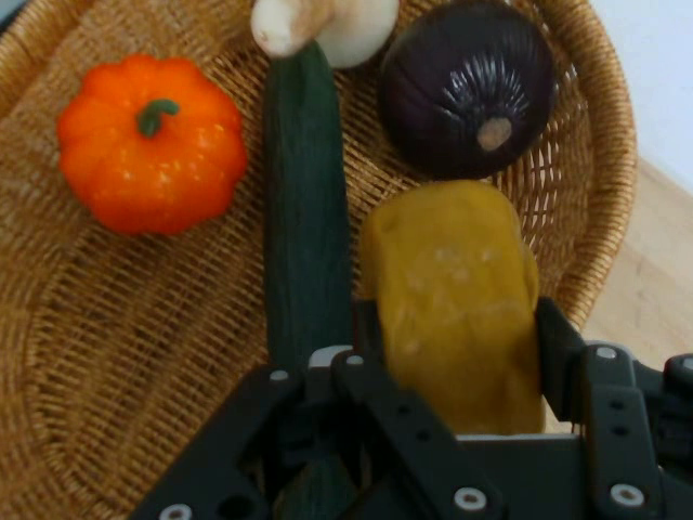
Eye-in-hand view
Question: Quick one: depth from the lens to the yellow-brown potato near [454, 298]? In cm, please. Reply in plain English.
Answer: Around 17.4 centimetres.

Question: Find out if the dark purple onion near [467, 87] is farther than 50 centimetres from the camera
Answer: No.

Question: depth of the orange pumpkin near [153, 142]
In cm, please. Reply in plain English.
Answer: The camera is 27.3 centimetres from the orange pumpkin near [153, 142].

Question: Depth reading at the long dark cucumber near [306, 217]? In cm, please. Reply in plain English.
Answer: Roughly 27.4 centimetres.

